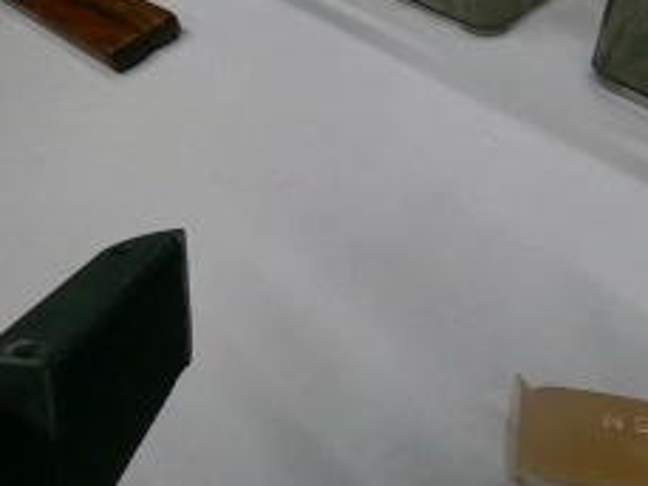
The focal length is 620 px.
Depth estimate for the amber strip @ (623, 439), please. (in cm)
11.4
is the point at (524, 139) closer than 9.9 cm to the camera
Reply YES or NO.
NO.
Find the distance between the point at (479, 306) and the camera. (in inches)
6.0
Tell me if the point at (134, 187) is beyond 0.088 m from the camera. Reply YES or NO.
YES.
